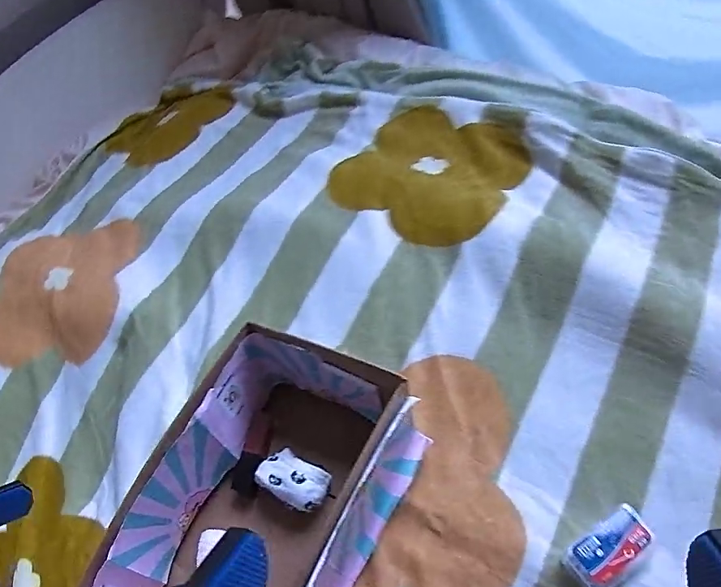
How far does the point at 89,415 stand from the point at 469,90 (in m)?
0.702

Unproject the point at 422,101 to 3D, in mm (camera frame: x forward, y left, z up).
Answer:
(753, -85, 311)

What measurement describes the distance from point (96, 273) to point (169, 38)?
62.5 cm

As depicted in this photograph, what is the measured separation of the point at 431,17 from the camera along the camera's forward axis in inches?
37.66

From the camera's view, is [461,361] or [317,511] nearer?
[317,511]

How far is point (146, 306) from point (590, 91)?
2.290 feet

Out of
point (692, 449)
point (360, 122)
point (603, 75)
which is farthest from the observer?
point (603, 75)

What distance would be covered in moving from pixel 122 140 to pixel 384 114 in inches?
20.07

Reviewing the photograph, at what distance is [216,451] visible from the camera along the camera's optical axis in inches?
17.09

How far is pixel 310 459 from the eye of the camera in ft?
1.492

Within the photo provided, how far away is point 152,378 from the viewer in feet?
1.775

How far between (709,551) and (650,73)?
3.425 feet

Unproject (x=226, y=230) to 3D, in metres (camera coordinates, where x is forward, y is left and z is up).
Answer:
(0.655, 0.183, 0.088)

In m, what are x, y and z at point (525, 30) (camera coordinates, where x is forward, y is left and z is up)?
(0.926, -0.311, 0.585)

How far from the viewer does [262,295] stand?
0.586m

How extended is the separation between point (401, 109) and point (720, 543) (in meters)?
0.771

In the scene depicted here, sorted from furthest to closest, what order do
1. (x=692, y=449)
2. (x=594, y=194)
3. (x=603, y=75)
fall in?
(x=603, y=75)
(x=594, y=194)
(x=692, y=449)

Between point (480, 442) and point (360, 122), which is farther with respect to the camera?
point (360, 122)

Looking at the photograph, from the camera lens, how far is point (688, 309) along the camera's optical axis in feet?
1.420

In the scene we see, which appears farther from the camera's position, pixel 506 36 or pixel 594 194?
pixel 506 36

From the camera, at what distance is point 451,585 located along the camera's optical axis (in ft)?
1.194

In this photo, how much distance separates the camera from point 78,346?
571 mm

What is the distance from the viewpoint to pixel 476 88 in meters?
0.728
